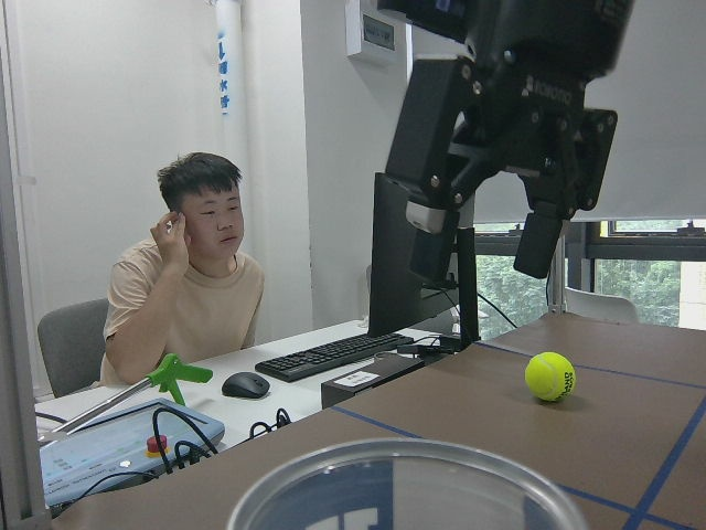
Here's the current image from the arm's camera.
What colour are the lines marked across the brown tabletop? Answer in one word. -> Blue
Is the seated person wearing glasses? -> No, the seated person is not wearing glasses.
Say which is more distant from the camera: the surface at (517, 430) or the surface at (416, 378). Answer in JSON. -> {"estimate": "surface at (416, 378)"}
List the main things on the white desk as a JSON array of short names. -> ["monitor", "keyboard", "mouse", "black box", "light blue control panel with a red button", "green-ended tool", "cables"]
